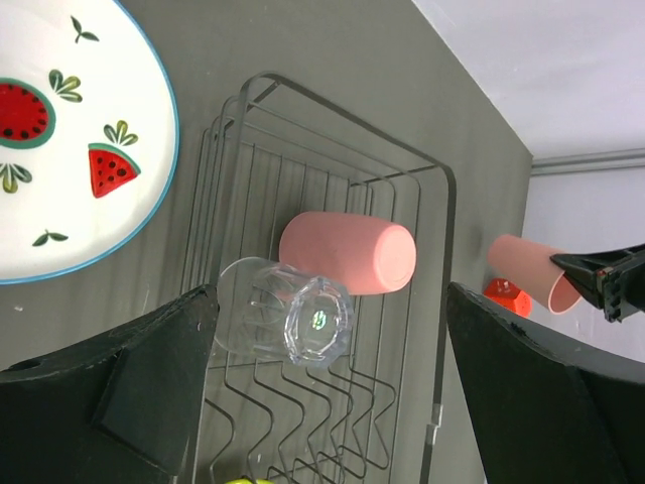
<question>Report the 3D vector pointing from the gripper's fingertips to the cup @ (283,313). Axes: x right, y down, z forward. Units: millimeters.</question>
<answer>-30, 28, 115</answer>
